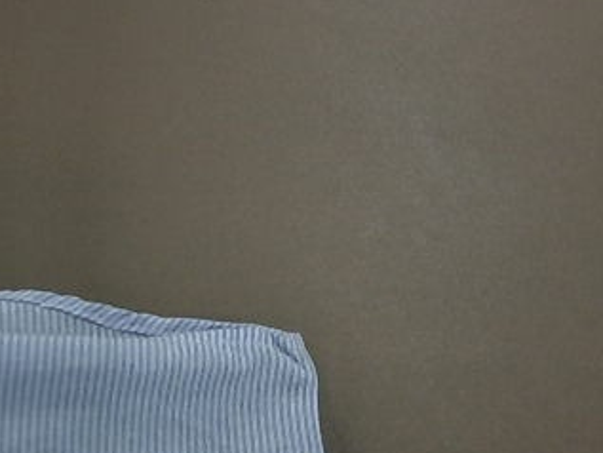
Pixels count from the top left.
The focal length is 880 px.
The range from the camera to the surface at x=204, y=96 is 34.8cm.
The depth of the surface at x=307, y=425 is 28.5cm.
From the lens, the surface at x=48, y=185 is about 32.5cm away.
In the real scene, the surface at x=204, y=96 and the surface at x=307, y=425 are separated by 13.8cm, point to point.
From the viewpoint of this photo, the surface at x=299, y=147 is 34.0cm away.
From the viewpoint of this photo, the surface at x=174, y=309 is 30.7cm away.
